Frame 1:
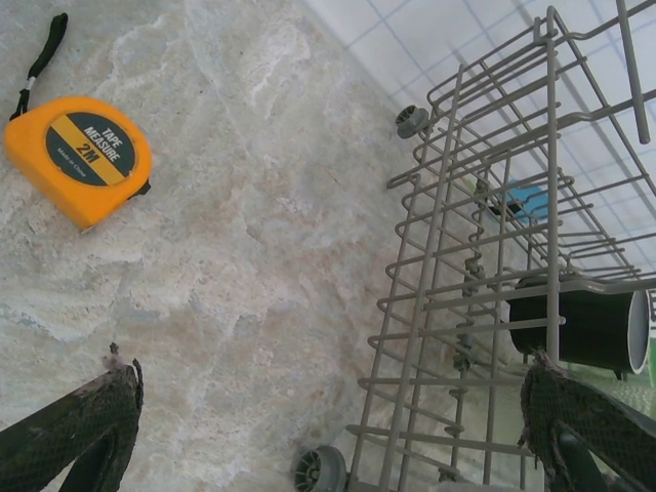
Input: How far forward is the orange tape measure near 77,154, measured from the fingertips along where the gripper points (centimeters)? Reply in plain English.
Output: Close to 12.9 cm.
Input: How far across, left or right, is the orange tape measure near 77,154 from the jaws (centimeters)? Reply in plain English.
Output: For the orange tape measure near 77,154: 12.7 cm to the left.
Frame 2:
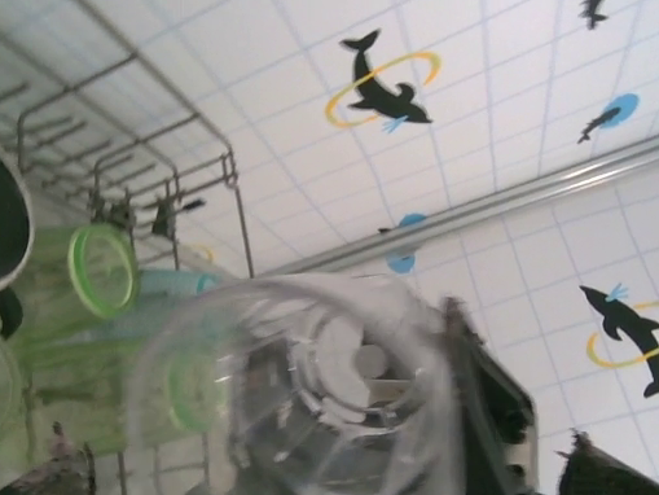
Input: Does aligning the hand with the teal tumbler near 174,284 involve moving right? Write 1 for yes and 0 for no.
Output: 0
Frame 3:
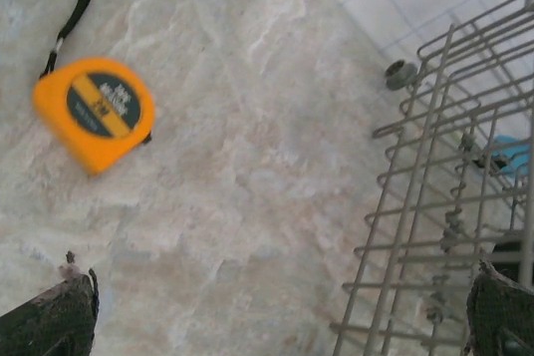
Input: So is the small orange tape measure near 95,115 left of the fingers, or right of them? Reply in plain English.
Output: Left, as far as I can tell.
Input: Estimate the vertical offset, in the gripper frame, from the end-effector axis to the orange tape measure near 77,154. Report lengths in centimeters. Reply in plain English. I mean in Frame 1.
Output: Shift 2.3 cm up to line up.
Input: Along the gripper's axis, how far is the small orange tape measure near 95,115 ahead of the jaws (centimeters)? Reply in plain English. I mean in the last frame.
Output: Something like 13.7 cm.
